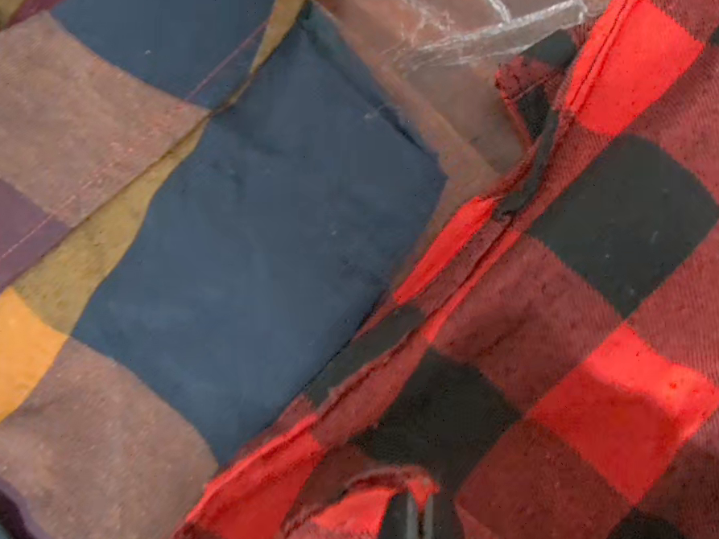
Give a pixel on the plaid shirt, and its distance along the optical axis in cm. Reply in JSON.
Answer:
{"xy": [30, 157], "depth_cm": 17.2}

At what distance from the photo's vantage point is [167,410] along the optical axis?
0.575 feet

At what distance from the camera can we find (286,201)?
0.154 meters

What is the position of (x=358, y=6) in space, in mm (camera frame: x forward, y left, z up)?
(184, 0, 86)

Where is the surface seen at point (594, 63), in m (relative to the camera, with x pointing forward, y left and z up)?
(0.151, -0.071, 0.058)

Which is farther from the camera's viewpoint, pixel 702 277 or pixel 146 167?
pixel 146 167

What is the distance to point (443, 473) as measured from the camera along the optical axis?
161 millimetres

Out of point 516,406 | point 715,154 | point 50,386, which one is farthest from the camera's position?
point 50,386

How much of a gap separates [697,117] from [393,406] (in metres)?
0.113

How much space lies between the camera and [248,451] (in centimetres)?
14.8

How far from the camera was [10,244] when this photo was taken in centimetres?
17.9

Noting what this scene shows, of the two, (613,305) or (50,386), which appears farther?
(50,386)

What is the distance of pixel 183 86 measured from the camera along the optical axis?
0.529 ft

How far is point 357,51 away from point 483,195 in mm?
58

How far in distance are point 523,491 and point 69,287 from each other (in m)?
0.148

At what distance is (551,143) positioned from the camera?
0.155 meters

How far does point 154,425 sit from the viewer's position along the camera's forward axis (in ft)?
0.577

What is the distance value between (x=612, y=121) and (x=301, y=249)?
0.099 metres
